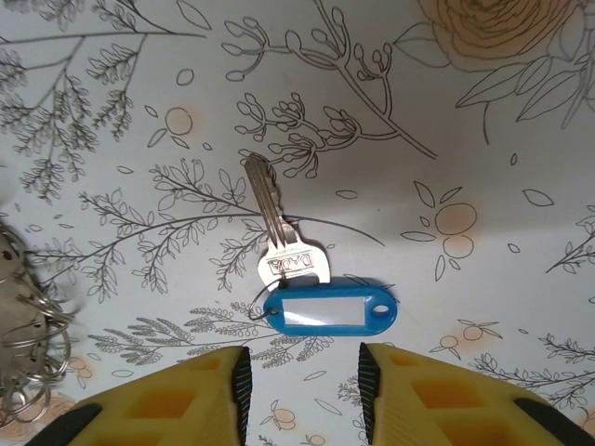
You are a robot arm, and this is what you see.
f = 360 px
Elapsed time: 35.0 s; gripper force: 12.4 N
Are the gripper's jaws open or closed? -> Open
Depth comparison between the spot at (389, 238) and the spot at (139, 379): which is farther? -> spot at (389, 238)
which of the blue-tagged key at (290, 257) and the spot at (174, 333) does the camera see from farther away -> spot at (174, 333)
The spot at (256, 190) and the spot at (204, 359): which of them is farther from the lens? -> spot at (256, 190)
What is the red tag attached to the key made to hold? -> The tag attached to the key is blue, not red, and it has a white label area.
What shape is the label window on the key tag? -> The label window is a rectangle.
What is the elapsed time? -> 35.0 s
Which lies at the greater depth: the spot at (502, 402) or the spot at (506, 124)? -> spot at (506, 124)
